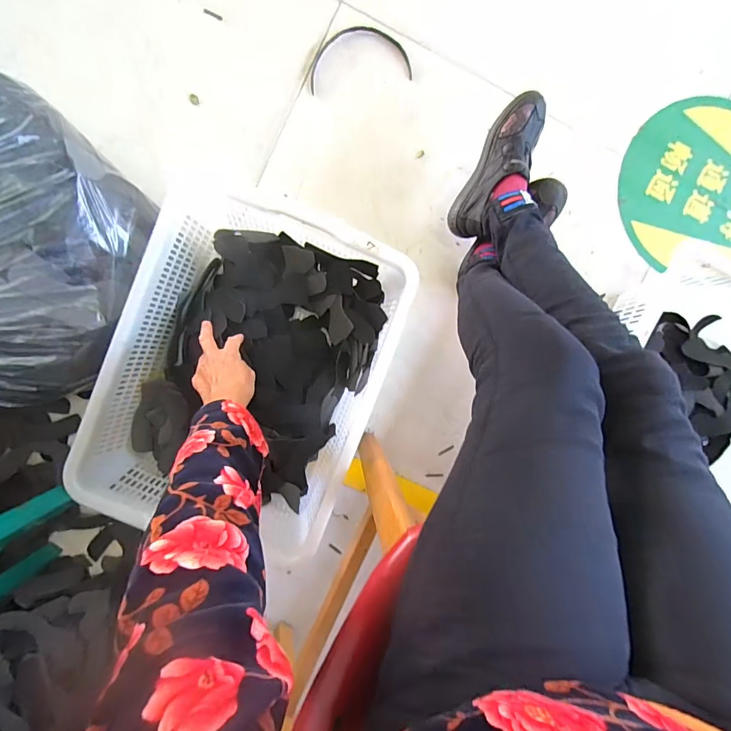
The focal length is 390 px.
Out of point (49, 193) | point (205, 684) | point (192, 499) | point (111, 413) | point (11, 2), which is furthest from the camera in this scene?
point (11, 2)

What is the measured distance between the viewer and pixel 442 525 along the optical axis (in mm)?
338

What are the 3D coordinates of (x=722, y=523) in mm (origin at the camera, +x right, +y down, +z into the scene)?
(312, 139, 344)

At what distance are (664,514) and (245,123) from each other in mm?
863

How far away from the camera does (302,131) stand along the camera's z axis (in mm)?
747

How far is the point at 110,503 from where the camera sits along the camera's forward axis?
637mm

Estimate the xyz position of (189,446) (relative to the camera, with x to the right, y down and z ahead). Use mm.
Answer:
(-176, 81, 394)

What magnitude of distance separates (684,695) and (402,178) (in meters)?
0.795

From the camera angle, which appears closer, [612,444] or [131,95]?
[612,444]

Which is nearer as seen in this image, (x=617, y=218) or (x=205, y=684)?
(x=205, y=684)

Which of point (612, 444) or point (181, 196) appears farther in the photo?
point (181, 196)

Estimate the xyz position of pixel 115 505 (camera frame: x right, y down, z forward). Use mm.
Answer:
(-408, 228, 642)

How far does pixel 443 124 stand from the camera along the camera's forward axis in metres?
0.765

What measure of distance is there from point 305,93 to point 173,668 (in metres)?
0.858

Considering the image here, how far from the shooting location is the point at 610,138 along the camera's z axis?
79.8 cm

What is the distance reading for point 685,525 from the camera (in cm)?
33.6

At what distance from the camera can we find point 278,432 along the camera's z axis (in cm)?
71.0

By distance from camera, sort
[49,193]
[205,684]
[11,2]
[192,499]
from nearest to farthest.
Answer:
1. [205,684]
2. [192,499]
3. [49,193]
4. [11,2]

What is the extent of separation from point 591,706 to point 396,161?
80.9 centimetres

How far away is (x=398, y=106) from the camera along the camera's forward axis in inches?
29.84

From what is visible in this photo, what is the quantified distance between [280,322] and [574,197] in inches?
24.78

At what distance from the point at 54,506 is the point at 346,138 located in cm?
78.2

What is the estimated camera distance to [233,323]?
652 millimetres
